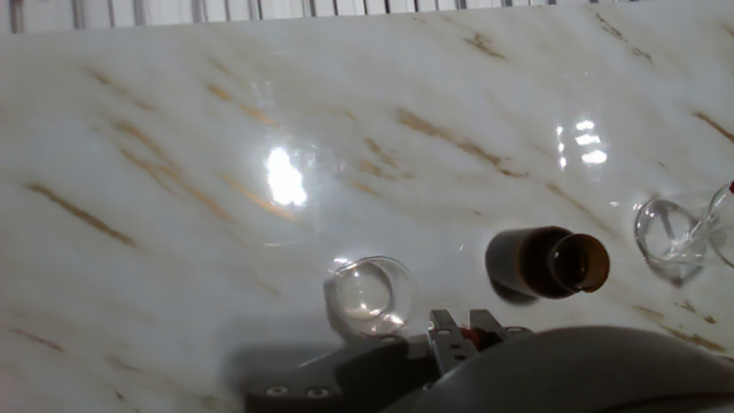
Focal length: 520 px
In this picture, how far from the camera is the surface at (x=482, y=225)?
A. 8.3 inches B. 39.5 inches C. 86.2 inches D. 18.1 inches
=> D.
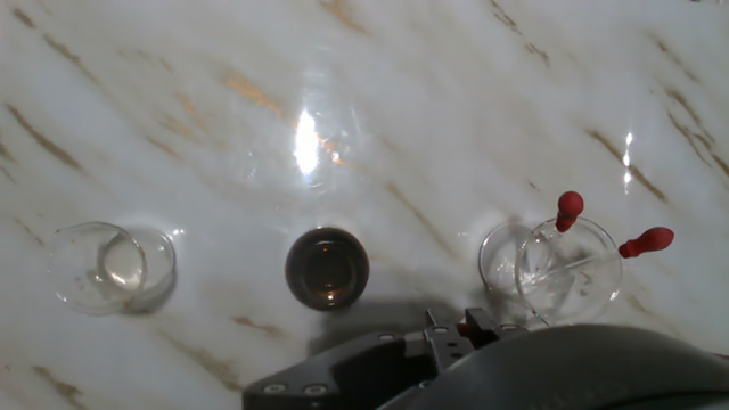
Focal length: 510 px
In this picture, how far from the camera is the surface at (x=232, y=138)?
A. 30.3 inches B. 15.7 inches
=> B.
